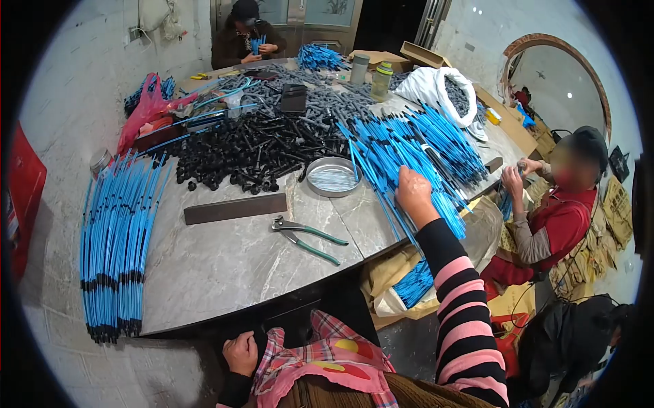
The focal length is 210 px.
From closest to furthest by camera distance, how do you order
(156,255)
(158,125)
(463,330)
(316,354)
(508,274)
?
(463,330), (156,255), (316,354), (158,125), (508,274)

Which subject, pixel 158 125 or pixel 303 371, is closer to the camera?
pixel 303 371

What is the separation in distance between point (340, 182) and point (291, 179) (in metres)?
0.124

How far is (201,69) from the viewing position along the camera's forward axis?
129.5 cm

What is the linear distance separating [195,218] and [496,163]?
3.751 ft

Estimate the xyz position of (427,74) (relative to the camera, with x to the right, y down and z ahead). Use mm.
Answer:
(489, -651, 793)

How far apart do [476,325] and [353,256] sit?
10.96 inches

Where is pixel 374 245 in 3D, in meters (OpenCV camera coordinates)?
(0.101, 0.084, 0.442)

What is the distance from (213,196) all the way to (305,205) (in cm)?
23.0

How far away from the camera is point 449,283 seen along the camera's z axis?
307 mm

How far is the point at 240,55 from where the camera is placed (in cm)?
100.7

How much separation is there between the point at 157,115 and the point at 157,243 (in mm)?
524

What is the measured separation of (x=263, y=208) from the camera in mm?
436

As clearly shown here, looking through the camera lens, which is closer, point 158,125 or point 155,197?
point 155,197

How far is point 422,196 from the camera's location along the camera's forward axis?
16.47 inches

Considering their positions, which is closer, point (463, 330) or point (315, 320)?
point (463, 330)

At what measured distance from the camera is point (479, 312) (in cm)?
22.5

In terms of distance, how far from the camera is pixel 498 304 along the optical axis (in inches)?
43.18

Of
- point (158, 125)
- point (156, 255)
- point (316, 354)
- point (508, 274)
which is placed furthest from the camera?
point (508, 274)

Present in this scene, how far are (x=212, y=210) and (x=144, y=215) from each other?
0.611 ft

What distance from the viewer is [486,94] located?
108.4 cm

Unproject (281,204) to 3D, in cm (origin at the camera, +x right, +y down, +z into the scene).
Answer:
(-10.1, -0.4, 45.0)

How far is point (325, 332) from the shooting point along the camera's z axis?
1.747 ft
